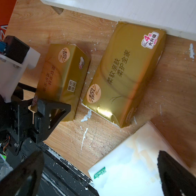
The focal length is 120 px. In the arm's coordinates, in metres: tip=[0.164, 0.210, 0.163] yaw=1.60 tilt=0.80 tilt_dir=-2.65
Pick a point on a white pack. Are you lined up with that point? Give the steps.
White pack: pixel (127, 161)
Going straight down, the gripper lands at: (128, 141)
Gap right in the picture ≈ -0.002 m
Gap up in the picture ≈ -0.026 m
Picture right, in the arm's axes = (cos(yaw), sin(yaw)) = (cos(1.60), sin(1.60)) = (-0.029, 1.000)
Picture up, in the arm's axes = (-sin(yaw), cos(yaw)) = (-1.000, -0.029)
Move = gap right × picture right + gap up × picture up = -0.002 × (-0.029, 1.000) + (-0.026) × (-1.000, -0.029) = (0.026, -0.001) m
New position = tip + move = (0.164, 0.210) + (0.026, -0.001) = (0.190, 0.209) m
Length of the move = √(0.026² + (-0.001)²) = 0.026 m
Lined up (within 0.02 m)? 0.026 ≥ 0.02, so no
